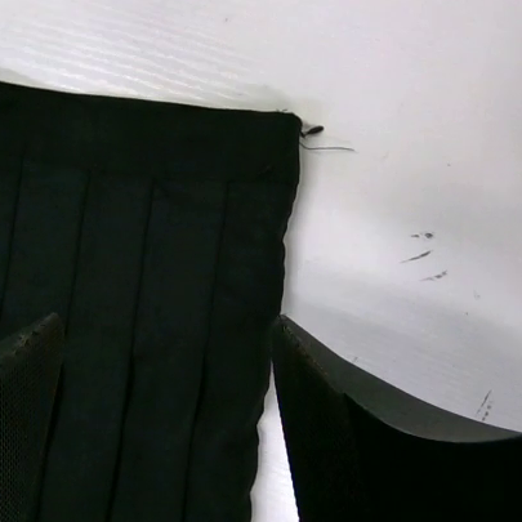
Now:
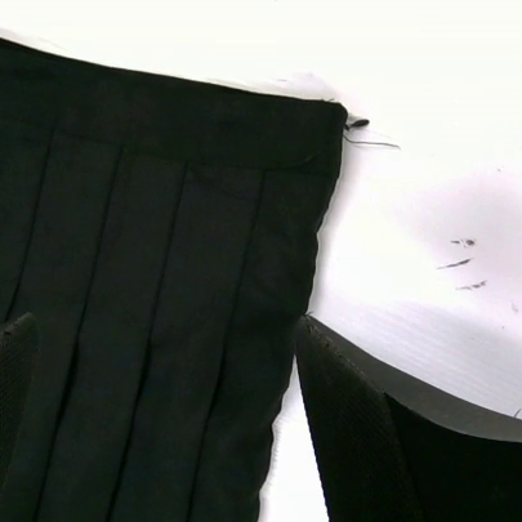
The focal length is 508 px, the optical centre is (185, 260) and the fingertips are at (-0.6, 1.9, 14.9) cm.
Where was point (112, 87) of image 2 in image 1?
[77, 112]
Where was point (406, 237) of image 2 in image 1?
[369, 235]
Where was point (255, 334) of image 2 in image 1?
[233, 339]
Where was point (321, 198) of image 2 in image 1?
[284, 205]
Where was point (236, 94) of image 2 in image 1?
[195, 111]
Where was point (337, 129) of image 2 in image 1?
[293, 138]
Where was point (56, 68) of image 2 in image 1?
[21, 99]
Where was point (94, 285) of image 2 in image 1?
[75, 304]
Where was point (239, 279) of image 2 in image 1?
[212, 287]
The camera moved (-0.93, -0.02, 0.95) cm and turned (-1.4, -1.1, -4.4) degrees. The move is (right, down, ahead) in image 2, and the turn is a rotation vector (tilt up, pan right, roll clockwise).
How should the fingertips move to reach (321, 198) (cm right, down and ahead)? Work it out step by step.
In image 1: (284, 205)
Lens distortion: small
Corrected for the turn = (284, 205) rotated by (1.4, 1.1, 4.4) degrees = (299, 200)
Shift in x = 299 - 321 = -22 px
Pixels from centre = 299 - 185 = 114 px
Depth = (focal length * move right - pixels from centre * move ahead) / shift = (508 * (-0.93) - 114 * 0.95) / (-22) = (-472.44 - 108.3) / (-22) = -580.74 / (-22) = 26.4 cm
Right of the camera = (x - centre x) * depth / focal length = (321 - 185) * 26.4 / 508 = 7.1 cm
Down from the camera = (y - centre y) * depth / focal length = (198 - 260) * 26.4 / 508 = -3.2 cm
Offset = (right, down, depth) - fingertips = (7.1, -3.2, 26.4) - (-0.6, 1.9, 14.9) = (7.7, -5.1, 11.5) cm
Between the fingers? no
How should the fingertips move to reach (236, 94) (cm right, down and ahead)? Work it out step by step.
In image 1: (195, 111)
Lens distortion: small
Corrected for the turn = (195, 111) rotated by (1.4, 1.1, 4.4) degrees = (217, 99)
Shift in x = 217 - 236 = -19 px
Pixels from centre = 217 - 185 = 32 px
Depth = (focal length * move right - pixels from centre * move ahead) / shift = (508 * (-0.93) - 32 * 0.95) / (-19) = (-472.44 - 30.4) / (-19) = -502.84 / (-19) = 26.5 cm
Right of the camera = (x - centre x) * depth / focal length = (236 - 185) * 26.5 / 508 = 2.7 cm
Down from the camera = (y - centre y) * depth / focal length = (94 - 260) * 26.5 / 508 = -8.7 cm
Offset = (right, down, depth) - fingertips = (2.7, -8.7, 26.5) - (-0.6, 1.9, 14.9) = (3.3, -10.6, 11.6) cm
Between the fingers? no
